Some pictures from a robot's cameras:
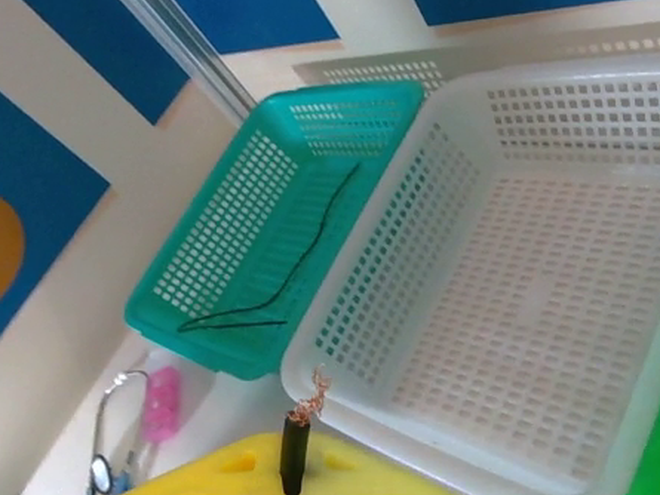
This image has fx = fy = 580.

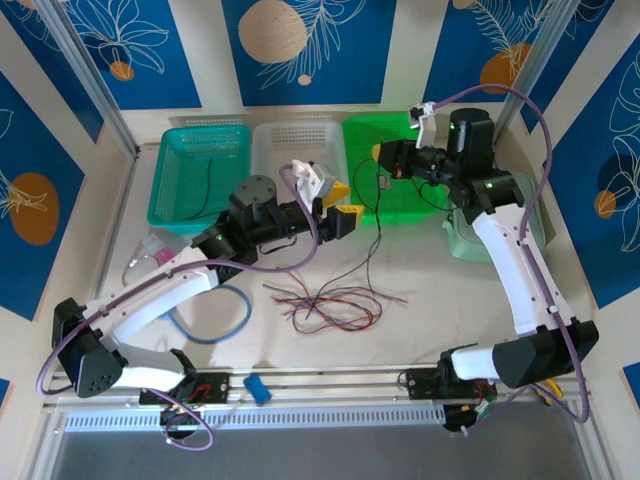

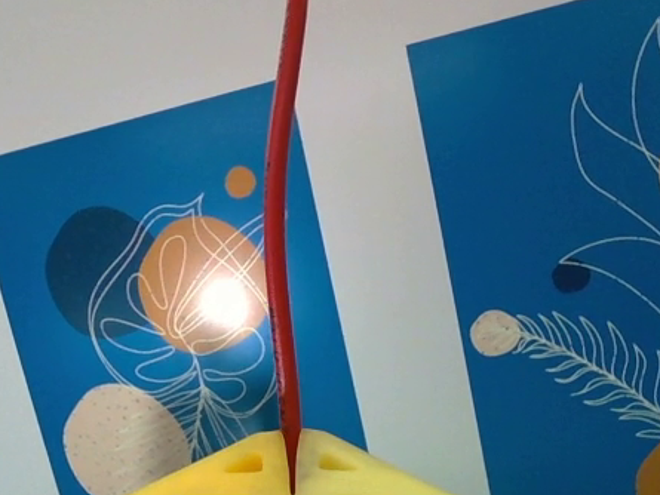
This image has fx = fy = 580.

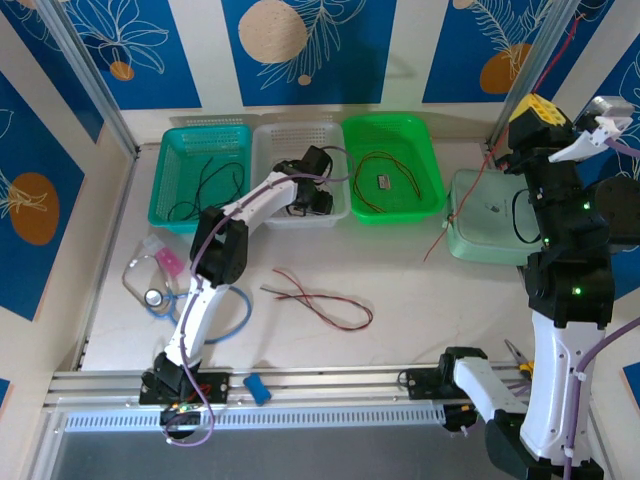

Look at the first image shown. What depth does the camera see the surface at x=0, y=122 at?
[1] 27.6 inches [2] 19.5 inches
1

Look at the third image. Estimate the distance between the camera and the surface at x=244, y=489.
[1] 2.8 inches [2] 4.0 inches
1

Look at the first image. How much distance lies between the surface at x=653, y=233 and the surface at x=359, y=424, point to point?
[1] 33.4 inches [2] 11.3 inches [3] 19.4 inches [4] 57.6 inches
2

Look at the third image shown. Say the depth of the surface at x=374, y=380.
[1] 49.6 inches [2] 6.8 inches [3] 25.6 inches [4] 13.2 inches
3

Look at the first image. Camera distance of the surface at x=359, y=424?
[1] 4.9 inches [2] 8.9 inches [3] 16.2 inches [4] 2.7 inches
3

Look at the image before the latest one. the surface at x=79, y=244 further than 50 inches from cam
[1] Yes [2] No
2

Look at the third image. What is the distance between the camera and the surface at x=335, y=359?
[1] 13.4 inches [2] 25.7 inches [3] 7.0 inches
2

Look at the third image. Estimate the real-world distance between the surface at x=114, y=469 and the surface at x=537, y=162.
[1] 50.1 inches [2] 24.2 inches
2

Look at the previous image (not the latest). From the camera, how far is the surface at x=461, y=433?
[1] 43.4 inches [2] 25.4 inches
2

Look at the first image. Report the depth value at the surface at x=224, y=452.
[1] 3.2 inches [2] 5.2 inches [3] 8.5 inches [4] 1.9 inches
1

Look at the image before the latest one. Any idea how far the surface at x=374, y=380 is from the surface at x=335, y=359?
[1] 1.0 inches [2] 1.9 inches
2

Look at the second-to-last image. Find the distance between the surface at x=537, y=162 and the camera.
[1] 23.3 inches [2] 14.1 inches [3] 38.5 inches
1

